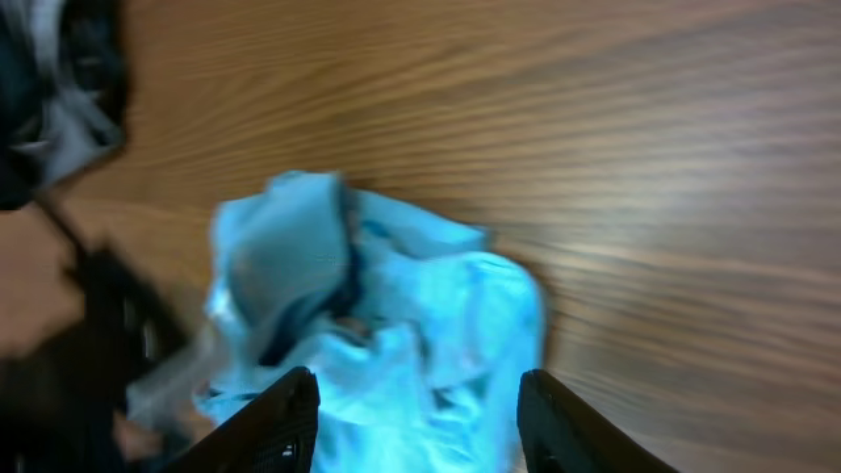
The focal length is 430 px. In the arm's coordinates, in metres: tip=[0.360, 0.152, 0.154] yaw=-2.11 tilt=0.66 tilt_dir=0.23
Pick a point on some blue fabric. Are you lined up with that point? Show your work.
Blue fabric: at (337, 255)
Spot straight below the gripper: (555, 304)
Offset right in the picture ≈ -0.125 m
Offset up in the picture ≈ 0.026 m
Picture right, in the arm's axes = (cos(yaw), sin(yaw)) = (cos(-2.11), sin(-2.11)) = (-0.513, -0.858)
Picture up, in the arm's axes = (-sin(yaw), cos(yaw)) = (0.858, -0.513)
Move = offset right · picture right + offset up · picture up = -0.125 · (-0.513, -0.858) + 0.026 · (0.858, -0.513) = (0.086, 0.094) m
New position = tip + move = (0.360, 0.152) + (0.086, 0.094) = (0.446, 0.246) m
Distance to move = √(0.086² + 0.094²) = 0.127 m
Lined up (within 0.02 m)? 0.127 ≥ 0.02, so no
